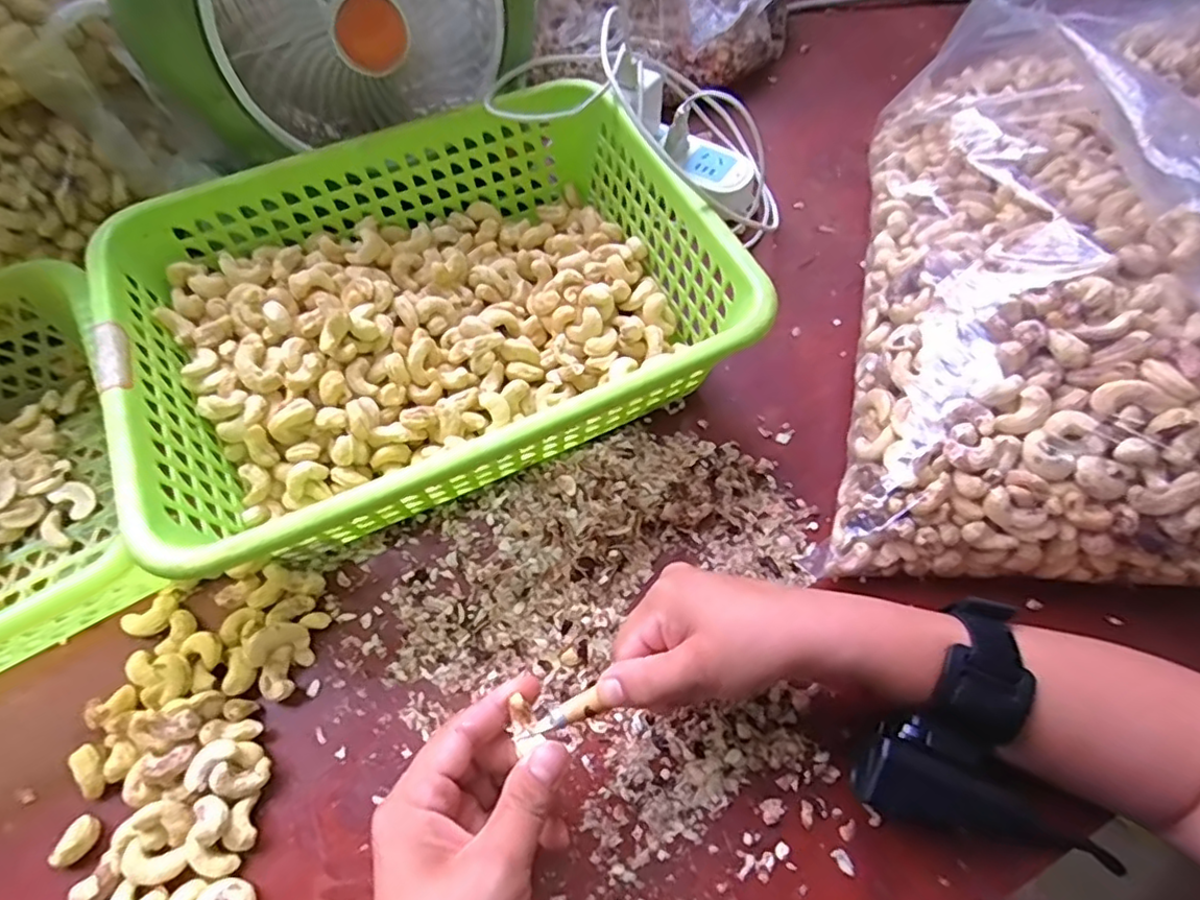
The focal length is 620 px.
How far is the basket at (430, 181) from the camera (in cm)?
39.9
